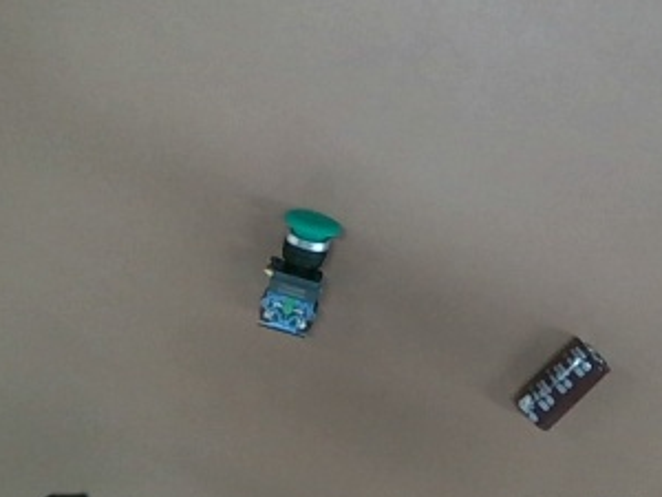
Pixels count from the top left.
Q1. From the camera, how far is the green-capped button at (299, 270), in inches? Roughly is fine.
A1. 22 in

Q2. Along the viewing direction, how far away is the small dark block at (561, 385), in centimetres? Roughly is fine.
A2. 56 cm

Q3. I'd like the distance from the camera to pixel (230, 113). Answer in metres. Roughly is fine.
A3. 0.58 m

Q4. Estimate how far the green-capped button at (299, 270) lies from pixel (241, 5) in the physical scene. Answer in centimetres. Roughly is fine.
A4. 18 cm

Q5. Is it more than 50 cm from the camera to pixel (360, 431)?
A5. yes

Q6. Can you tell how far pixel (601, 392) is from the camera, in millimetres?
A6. 586 mm

